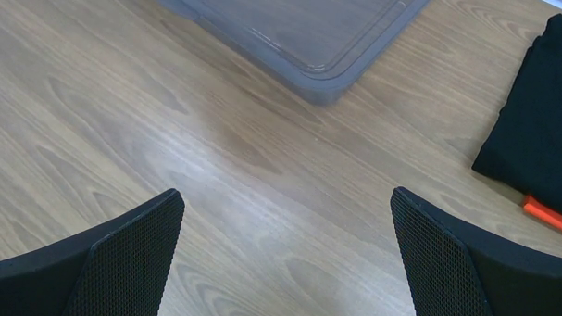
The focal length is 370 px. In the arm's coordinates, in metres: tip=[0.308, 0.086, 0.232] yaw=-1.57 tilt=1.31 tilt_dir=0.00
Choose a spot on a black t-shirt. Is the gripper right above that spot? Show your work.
Black t-shirt: pixel (538, 148)
Spot straight below the gripper: (301, 266)
Gap right in the picture: about 0.229 m
Gap up in the picture: about 0.097 m
Picture right, in the arm's axes = (cos(yaw), sin(yaw)) = (cos(-1.57), sin(-1.57)) = (0.001, -1.000)
Picture up, in the arm's axes = (-sin(yaw), cos(yaw)) = (1.000, 0.001)
Move = gap right * picture right + gap up * picture up = 0.229 * (0.001, -1.000) + 0.097 * (1.000, 0.001) = (0.097, -0.229) m
Target = tip + move = (0.308, 0.086) + (0.097, -0.229) = (0.405, -0.143) m
Length of the move = sqrt(0.097^2 + (-0.229)^2) = 0.249 m
Lined up (within 0.02 m)? 0.249 >= 0.02, so no
